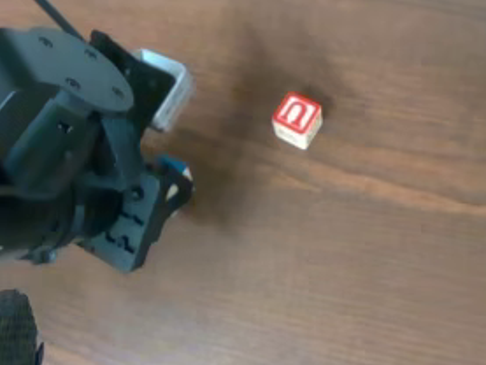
**Question:** Planning a pinch grasp: is the block at (x=299, y=116) narrower than the 9 centimetres finger gap?
**Answer:** yes

**Question:** Estimate depth: the block at (x=299, y=116). (Unit: centimetres) No need to be exact. Just the number.
**Answer:** 46

